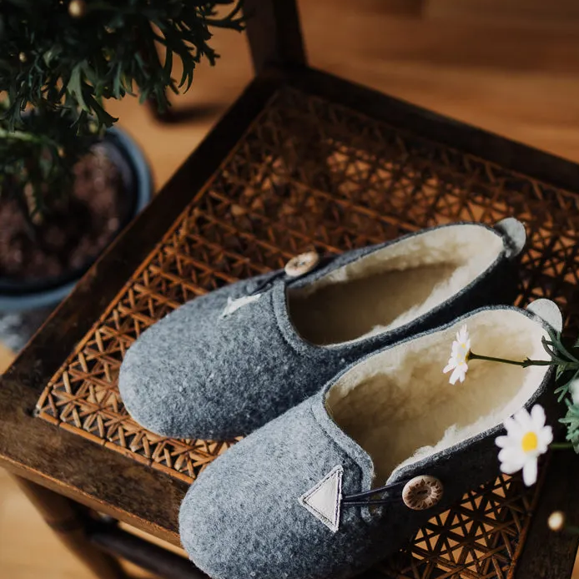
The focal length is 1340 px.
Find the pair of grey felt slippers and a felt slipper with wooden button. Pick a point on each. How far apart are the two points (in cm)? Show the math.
Pair of grey felt slippers: at (340, 399), depth ≈ 79.3 cm
Felt slipper with wooden button: at (307, 327), depth ≈ 85.6 cm
Gap across the image ≈ 4.6 cm
Depth gap = 85.6 - 79.3 = 6.3 cm
Distance = √(gap across the image² + depth gap²) = √(4.6² + 6.3²) = 7.8 cm
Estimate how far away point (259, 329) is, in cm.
80.2
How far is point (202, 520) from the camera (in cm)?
75.6
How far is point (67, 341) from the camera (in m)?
0.842
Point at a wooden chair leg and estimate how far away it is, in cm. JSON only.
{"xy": [80, 544], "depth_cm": 94.0}
